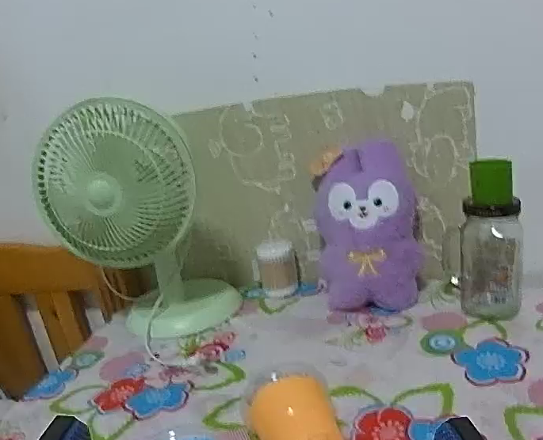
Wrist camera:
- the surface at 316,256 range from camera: 0.740 m
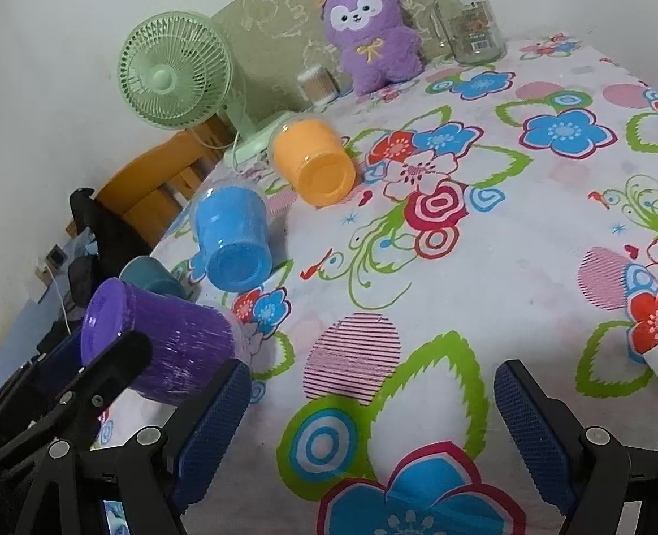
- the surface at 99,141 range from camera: 0.840 m
